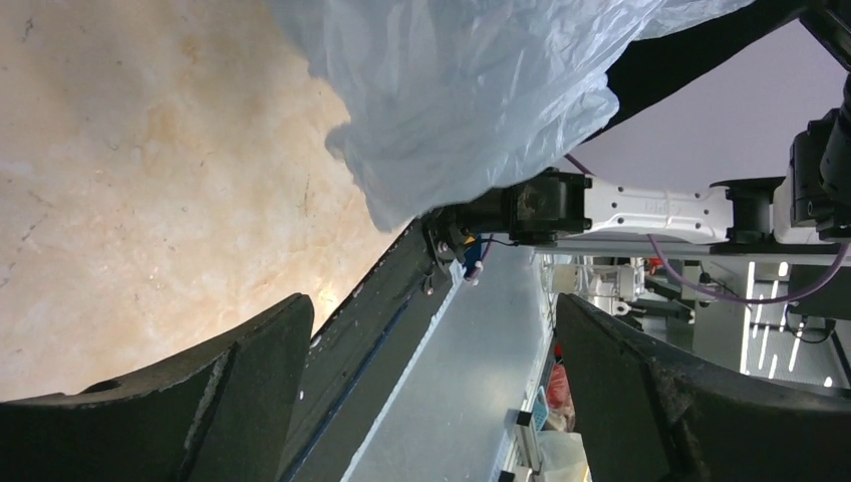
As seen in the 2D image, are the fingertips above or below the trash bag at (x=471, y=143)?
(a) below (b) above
a
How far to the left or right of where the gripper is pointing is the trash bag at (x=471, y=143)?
0.017 m right.
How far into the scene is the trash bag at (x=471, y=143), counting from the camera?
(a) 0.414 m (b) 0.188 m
b
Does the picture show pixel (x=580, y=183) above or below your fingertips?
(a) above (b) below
a
